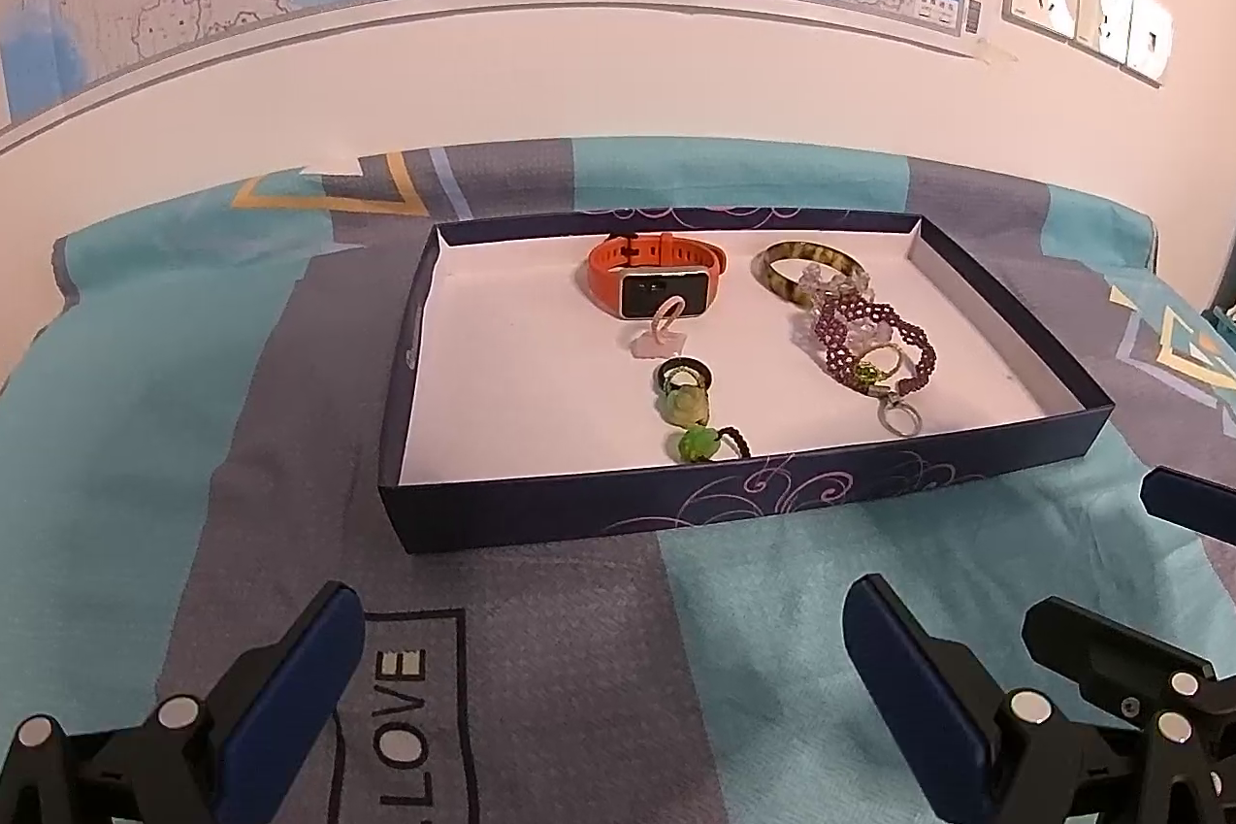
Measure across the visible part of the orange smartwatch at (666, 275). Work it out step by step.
Real size: about 6.4 cm
Edge pixels: (587, 278), (722, 273)
Size in the image = sqrt((722 - 587)^2 + (278 - 273)^2) = 135 px
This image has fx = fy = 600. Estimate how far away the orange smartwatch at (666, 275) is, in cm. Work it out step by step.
Distance from the camera = focal length * real size / size in the image = 600 * 6.4 / 135 = 28.4 cm
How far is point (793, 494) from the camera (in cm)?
18.9
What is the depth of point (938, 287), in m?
0.32
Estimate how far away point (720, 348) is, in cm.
26.4
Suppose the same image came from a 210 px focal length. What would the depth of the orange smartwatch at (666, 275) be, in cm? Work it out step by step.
Distance from the camera = focal length * real size / size in the image = 210 * 6.4 / 135 = 10.0 cm
